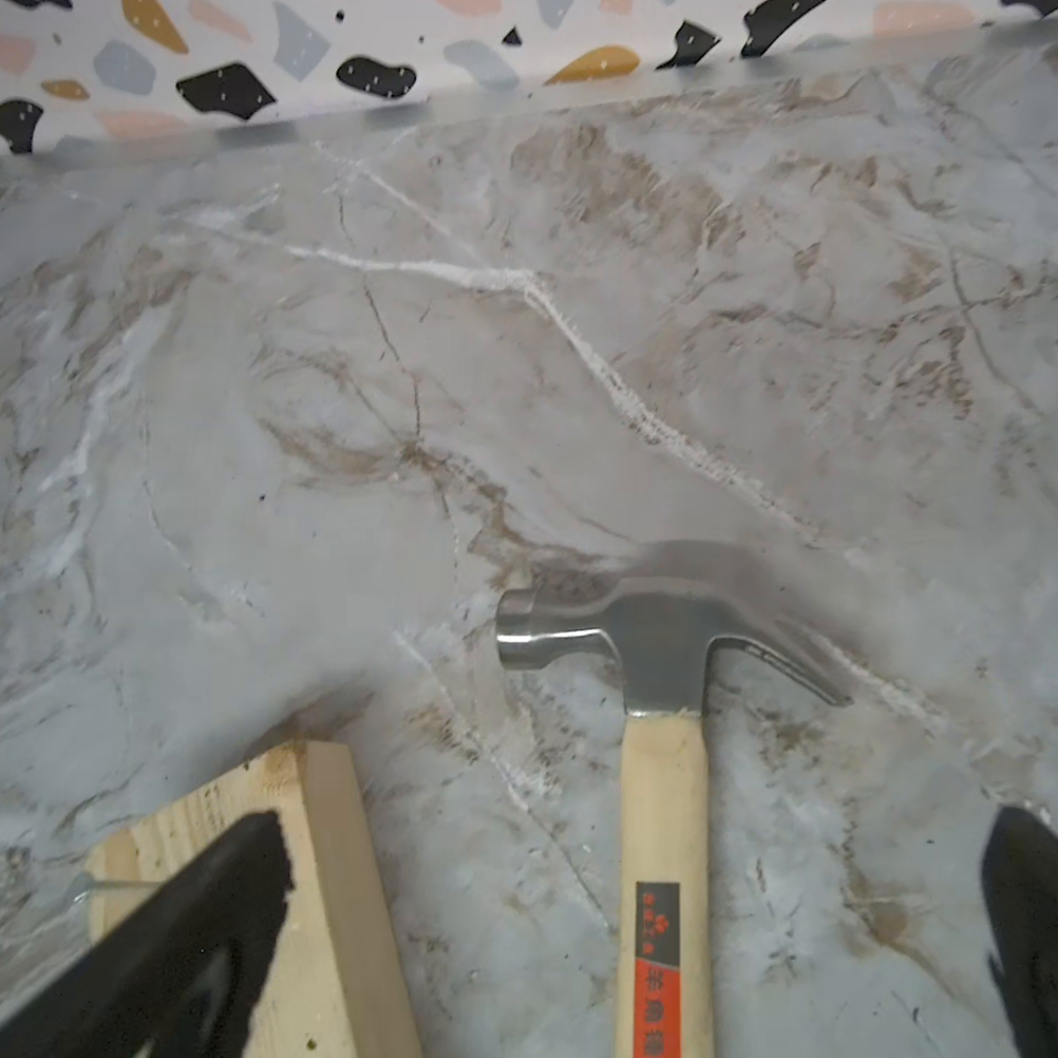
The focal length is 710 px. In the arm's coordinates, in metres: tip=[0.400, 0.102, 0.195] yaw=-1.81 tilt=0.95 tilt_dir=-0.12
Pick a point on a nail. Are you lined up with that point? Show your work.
Nail: pixel (92, 885)
Going straight down, the gripper lands at: (717, 845)
Gap right in the image ≈ -0.206 m
Gap up in the image ≈ -0.014 m
Image right, in the arm's axes = (cos(yaw), sin(yaw)) = (cos(-1.81), sin(-1.81)) = (-0.237, -0.972)
Image up, in the arm's axes = (-sin(yaw), cos(yaw)) = (0.972, -0.237)
Move = gap right × image right + gap up × image up = -0.206 × (-0.237, -0.972) + (-0.014) × (0.972, -0.237) = (0.035, 0.204) m
Target = tip + move = (0.400, 0.102) + (0.035, 0.204) = (0.435, 0.306) m
Distance to move = √(0.035² + 0.204²) = 0.207 m
Lined up (within 0.02 m)? 0.207 ≥ 0.02, so no
